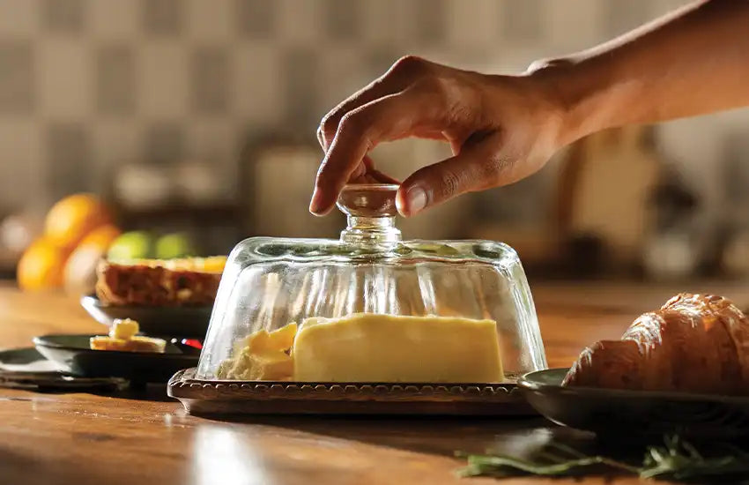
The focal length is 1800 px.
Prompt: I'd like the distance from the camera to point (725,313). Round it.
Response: It's about 32 inches away.

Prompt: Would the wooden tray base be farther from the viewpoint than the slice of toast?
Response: Nope

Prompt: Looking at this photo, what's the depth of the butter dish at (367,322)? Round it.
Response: It's about 35 inches away.

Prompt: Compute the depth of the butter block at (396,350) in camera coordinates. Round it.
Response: 35 inches from the camera.

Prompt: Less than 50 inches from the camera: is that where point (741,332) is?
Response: Yep

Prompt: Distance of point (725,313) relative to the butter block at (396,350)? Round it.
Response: 7 inches or so.

